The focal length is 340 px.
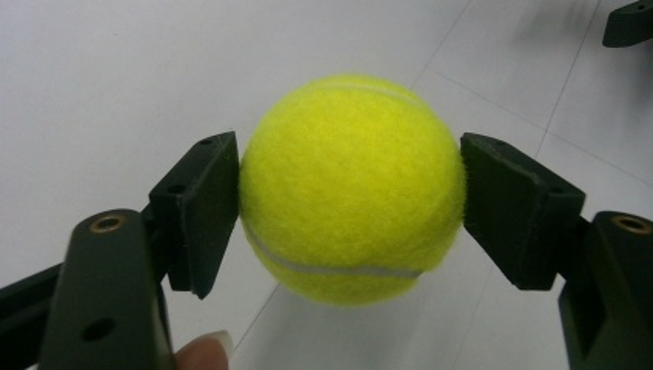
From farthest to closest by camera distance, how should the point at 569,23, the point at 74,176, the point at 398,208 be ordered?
1. the point at 569,23
2. the point at 74,176
3. the point at 398,208

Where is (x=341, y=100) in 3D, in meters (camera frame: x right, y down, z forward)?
(0.003, -0.018, 0.071)

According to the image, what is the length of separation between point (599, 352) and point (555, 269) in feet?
0.076

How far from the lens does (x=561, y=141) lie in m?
0.224

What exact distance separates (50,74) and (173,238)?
0.688ft

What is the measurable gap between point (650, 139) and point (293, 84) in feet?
0.823

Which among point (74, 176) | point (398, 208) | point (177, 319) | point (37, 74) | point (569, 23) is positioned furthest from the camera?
point (569, 23)

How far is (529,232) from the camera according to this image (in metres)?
0.075

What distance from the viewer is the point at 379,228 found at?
67 millimetres

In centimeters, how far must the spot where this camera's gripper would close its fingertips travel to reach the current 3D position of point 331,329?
9.0

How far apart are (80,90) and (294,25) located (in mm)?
147

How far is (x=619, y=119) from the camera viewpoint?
9.35 inches

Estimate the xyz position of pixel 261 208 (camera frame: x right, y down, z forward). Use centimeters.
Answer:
(-1.5, 0.5, 7.5)

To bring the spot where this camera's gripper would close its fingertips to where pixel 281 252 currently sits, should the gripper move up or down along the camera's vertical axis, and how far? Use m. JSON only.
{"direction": "down", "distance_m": 0.019}

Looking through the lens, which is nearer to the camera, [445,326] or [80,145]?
[445,326]

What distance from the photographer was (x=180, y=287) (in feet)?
0.257

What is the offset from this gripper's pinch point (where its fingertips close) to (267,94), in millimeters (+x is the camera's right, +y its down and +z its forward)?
(-43, -54, 108)

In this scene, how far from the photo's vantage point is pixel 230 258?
169 millimetres

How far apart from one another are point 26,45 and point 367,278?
0.892 feet

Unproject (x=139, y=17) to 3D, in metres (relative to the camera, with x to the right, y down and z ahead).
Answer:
(-0.133, -0.119, 0.235)

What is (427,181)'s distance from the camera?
6.9 centimetres

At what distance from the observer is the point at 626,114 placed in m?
0.240

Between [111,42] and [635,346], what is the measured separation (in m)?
0.284

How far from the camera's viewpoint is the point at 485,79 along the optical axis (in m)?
0.242

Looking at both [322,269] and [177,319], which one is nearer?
[322,269]

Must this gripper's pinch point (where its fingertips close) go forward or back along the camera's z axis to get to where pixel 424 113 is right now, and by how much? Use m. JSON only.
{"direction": "back", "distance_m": 0.030}
